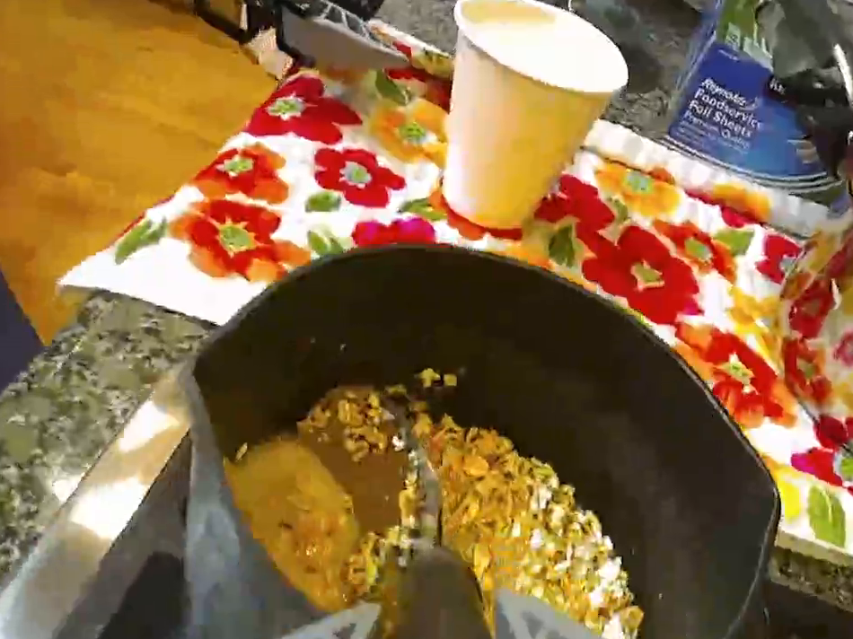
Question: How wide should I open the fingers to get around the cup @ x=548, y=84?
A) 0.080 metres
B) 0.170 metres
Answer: A

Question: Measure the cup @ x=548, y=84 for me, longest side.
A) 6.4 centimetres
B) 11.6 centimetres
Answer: B

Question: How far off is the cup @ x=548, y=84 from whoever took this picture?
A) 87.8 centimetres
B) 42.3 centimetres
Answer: B

